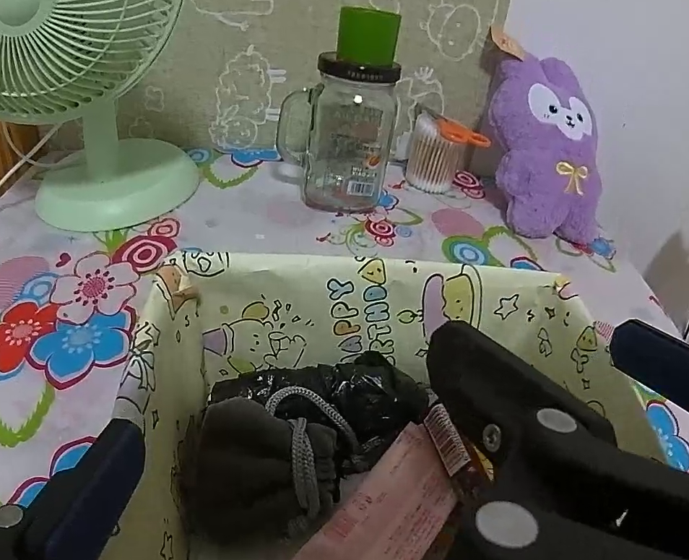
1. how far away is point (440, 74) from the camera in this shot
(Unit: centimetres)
47.6
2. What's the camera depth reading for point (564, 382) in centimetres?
19.1
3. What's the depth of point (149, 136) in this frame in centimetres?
48.1
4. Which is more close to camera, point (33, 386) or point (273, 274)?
point (273, 274)
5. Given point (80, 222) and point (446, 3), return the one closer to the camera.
point (80, 222)
